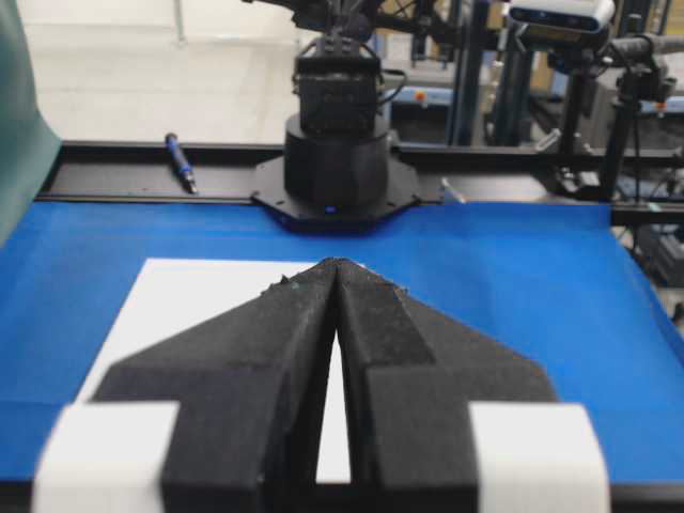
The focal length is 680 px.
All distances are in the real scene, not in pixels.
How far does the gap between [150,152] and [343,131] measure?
0.319 metres

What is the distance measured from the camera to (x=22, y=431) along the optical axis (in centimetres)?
9.0

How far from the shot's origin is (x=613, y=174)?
2.867ft

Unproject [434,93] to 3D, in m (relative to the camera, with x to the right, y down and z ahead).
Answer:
(0.403, -0.615, 2.620)

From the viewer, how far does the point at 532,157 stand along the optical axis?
0.950 m

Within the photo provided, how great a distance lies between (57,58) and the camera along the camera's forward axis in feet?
11.699

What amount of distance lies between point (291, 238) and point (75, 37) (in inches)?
145.15

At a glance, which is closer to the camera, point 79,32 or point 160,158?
point 160,158

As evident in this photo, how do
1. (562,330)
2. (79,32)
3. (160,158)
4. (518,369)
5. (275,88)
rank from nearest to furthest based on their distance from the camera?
(518,369), (562,330), (160,158), (275,88), (79,32)

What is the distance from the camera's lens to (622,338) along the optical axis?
0.105m

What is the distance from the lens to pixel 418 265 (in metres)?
0.711

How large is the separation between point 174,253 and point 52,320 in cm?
61.6

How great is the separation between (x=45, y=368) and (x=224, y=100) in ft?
10.056

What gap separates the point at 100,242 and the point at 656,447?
0.712m

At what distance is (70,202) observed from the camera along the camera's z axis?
2.677 feet

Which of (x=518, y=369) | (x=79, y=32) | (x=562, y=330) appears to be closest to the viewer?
(x=518, y=369)

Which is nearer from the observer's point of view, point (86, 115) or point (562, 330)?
point (562, 330)

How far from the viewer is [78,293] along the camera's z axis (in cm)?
65.2

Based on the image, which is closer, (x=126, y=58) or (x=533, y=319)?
(x=533, y=319)

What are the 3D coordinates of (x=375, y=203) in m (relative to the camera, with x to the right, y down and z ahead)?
(0.053, -0.057, 0.787)

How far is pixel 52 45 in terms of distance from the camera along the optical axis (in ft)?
12.371

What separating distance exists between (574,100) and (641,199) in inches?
6.52

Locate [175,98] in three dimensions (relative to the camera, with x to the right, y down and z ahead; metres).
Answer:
(-0.691, -0.692, 3.052)
